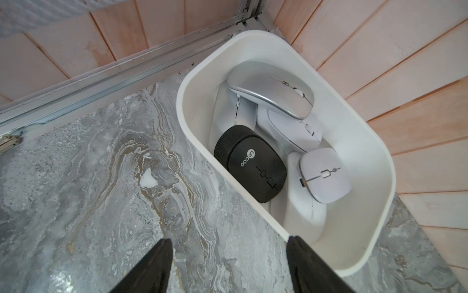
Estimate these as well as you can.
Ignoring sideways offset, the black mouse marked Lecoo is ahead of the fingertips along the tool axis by 9 centimeters.
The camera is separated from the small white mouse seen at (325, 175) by 18 centimeters.
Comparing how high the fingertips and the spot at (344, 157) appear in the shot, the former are lower.
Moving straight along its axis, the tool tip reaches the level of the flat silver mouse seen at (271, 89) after 14 centimeters.
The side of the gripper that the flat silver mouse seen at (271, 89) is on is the right.
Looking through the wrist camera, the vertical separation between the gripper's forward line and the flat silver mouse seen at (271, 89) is 6 centimeters up.
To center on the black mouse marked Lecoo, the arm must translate right.
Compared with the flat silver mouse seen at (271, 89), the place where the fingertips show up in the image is lower.
